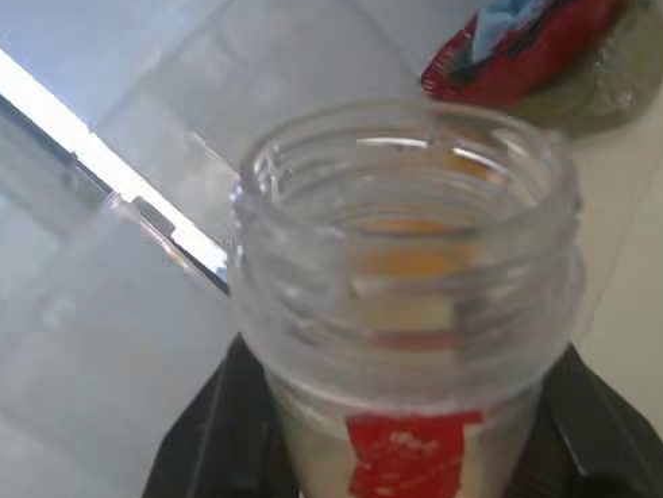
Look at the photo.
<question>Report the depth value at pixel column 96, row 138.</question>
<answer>about 67.0 cm</answer>
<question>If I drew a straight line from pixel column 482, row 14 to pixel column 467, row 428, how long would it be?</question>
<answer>about 56.3 cm</answer>
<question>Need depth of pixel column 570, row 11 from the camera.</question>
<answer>about 41.7 cm</answer>
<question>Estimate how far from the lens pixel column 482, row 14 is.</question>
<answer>about 54.1 cm</answer>
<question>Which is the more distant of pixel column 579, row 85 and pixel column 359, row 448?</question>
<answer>pixel column 579, row 85</answer>
